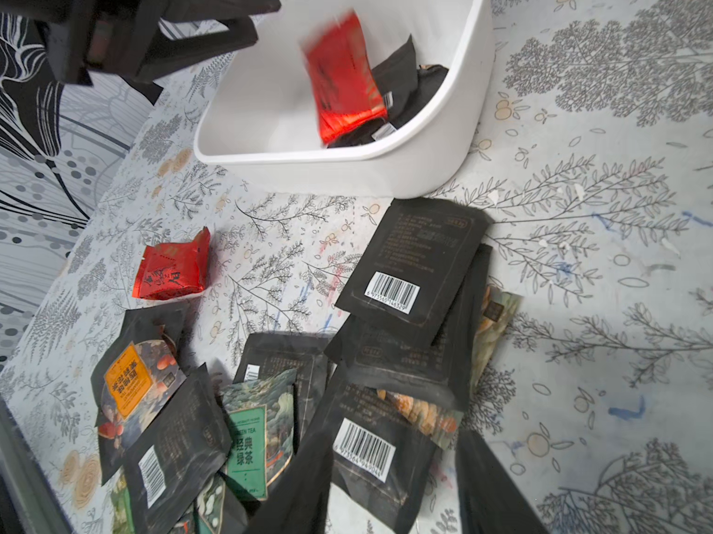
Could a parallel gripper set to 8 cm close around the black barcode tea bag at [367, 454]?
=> yes
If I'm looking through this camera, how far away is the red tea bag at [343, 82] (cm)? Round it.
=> 26
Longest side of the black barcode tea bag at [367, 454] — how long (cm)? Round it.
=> 7
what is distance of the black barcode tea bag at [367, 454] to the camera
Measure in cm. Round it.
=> 16
